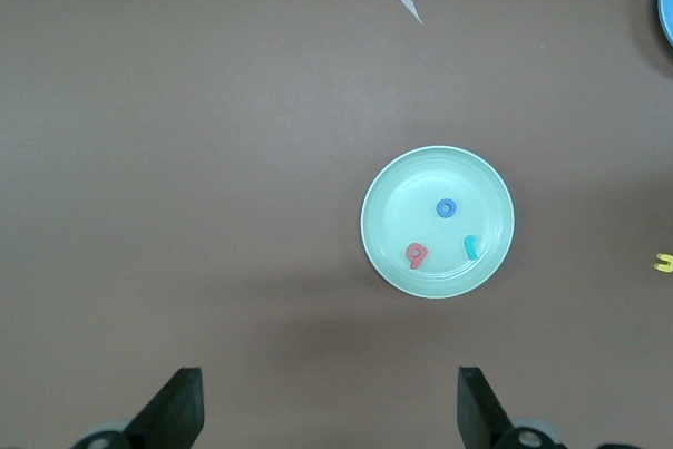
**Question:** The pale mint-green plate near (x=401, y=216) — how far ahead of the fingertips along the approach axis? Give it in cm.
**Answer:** 41.1 cm

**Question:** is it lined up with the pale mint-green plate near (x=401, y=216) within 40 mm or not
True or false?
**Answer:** false

